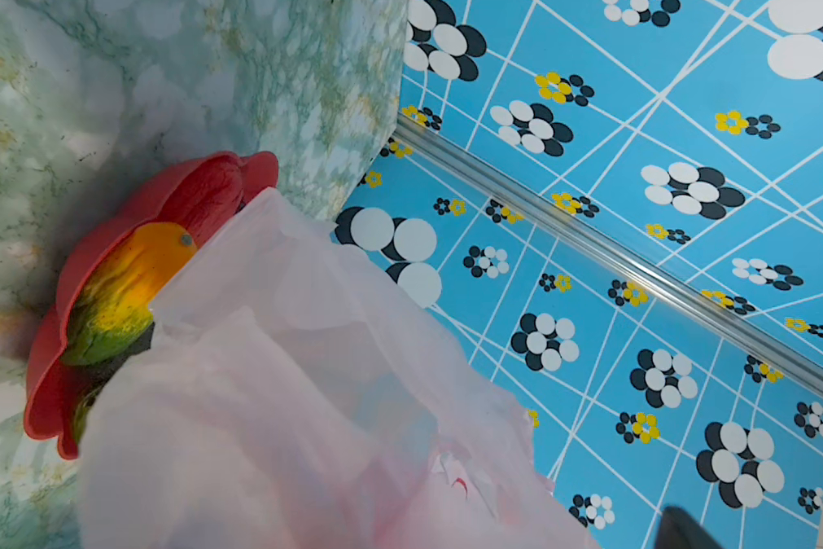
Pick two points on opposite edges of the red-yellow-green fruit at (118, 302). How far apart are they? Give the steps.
Real size ≈ 11.0 cm
Edges: (80, 365), (168, 222)
Size in pixels = sqrt((168 - 80)^2 + (365 - 222)^2) = 168 px
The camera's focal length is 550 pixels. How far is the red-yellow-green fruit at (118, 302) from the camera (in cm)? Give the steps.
Distance from the camera = focal length * real size / size in pixels = 550 * 11.0 / 168 = 36.0 cm
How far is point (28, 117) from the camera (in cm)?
28.9
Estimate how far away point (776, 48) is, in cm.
57.7
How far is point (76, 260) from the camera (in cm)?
33.6
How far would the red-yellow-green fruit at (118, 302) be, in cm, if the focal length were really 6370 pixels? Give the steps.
Distance from the camera = focal length * real size / size in pixels = 6370 * 11.0 / 168 = 417.1 cm
